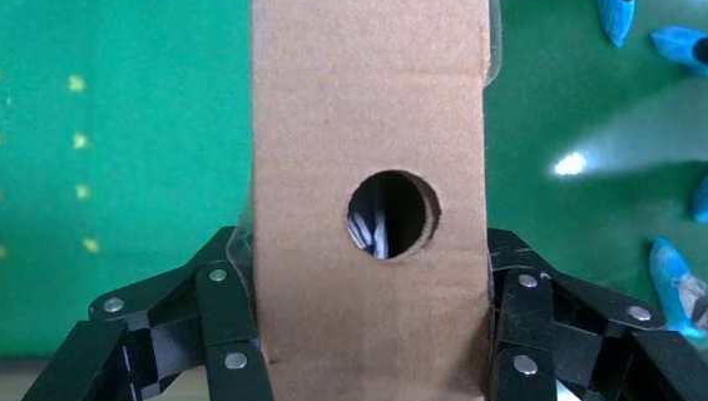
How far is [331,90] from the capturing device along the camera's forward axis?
112 millimetres

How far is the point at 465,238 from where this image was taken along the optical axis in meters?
0.117

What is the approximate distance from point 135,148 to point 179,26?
0.426 ft

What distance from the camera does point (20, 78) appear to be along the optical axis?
18.63 inches

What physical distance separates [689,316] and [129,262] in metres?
0.808

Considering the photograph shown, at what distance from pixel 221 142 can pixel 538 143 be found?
1.537ft

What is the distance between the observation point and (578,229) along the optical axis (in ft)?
2.648

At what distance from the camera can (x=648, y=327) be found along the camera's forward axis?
10.8cm

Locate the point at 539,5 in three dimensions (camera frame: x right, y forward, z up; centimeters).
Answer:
(27.5, 82.0, 29.1)

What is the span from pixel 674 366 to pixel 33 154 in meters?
0.514

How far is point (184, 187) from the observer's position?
1.714ft

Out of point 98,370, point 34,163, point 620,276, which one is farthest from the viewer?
point 620,276

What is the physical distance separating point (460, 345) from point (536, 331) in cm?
2.0

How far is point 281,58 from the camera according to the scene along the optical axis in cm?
11.0

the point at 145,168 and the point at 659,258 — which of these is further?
the point at 659,258

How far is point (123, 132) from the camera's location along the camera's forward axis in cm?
50.4

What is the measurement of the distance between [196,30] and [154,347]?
0.486 m

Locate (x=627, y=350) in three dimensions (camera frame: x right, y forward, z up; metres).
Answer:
(0.053, 0.108, -0.029)

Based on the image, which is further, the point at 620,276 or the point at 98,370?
the point at 620,276

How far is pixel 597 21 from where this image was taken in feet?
2.805

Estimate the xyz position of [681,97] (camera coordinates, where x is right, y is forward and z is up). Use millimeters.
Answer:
(530, 903, 168)

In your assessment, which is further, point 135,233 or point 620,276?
point 620,276

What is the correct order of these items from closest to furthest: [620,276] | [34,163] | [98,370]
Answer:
[98,370] → [34,163] → [620,276]
